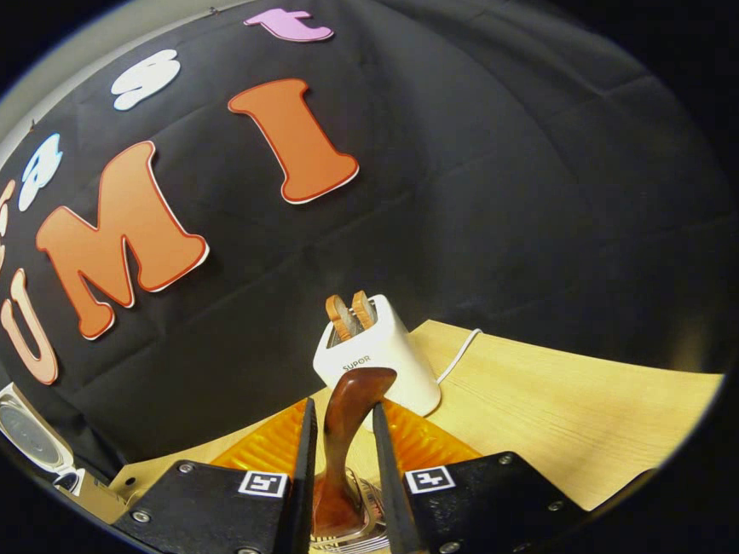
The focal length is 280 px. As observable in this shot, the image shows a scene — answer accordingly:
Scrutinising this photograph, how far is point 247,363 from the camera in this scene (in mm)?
468

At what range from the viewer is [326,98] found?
0.48 m

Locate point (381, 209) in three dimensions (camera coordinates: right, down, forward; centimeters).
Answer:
(2.6, -15.5, 54.1)

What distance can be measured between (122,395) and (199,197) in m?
0.51

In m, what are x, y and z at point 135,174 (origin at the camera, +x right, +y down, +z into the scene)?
(-0.431, -0.226, 0.340)

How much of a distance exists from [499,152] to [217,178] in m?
0.58

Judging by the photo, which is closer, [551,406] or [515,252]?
[551,406]

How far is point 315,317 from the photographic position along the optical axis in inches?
20.16

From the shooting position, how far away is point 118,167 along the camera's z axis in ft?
1.06

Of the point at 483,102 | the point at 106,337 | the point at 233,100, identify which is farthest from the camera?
the point at 483,102

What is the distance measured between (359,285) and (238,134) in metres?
0.42

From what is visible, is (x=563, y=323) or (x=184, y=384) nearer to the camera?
(x=184, y=384)

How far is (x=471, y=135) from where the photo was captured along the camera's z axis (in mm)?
508

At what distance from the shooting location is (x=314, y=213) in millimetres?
488

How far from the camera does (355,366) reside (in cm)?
30.1

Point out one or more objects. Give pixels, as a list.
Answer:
- wooden spoon [346,430]
- chopstick holder [355,533]

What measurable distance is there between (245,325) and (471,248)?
498 millimetres

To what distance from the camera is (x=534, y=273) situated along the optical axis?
53.9 centimetres
